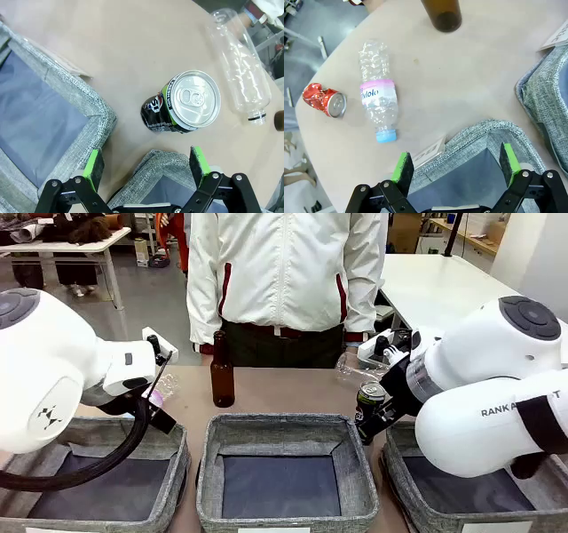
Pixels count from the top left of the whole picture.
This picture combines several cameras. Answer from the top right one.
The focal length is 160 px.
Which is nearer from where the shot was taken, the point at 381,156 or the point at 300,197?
the point at 381,156

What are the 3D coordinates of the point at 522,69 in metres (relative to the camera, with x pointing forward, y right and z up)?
(0.219, 0.153, 0.063)

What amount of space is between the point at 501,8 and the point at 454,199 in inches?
13.51

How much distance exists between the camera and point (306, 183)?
4.894ft

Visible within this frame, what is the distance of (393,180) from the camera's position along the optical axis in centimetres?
9.9

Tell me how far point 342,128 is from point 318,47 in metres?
2.017

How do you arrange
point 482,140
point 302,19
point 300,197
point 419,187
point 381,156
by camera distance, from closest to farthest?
point 482,140 < point 419,187 < point 381,156 < point 300,197 < point 302,19

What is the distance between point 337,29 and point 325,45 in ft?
0.800

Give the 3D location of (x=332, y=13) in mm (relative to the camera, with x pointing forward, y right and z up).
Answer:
(1693, -1306, 1331)

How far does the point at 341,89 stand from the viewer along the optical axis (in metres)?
0.316

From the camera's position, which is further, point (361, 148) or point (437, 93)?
point (361, 148)

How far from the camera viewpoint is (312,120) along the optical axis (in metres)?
0.339

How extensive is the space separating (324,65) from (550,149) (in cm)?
49.2

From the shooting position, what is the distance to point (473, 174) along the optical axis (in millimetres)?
219

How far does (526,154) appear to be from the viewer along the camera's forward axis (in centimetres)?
14.3

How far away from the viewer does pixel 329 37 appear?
162.2 cm

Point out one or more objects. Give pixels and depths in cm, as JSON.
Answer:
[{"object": "table", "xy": [470, 75], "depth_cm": 24.2}]

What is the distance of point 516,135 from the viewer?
0.142 meters
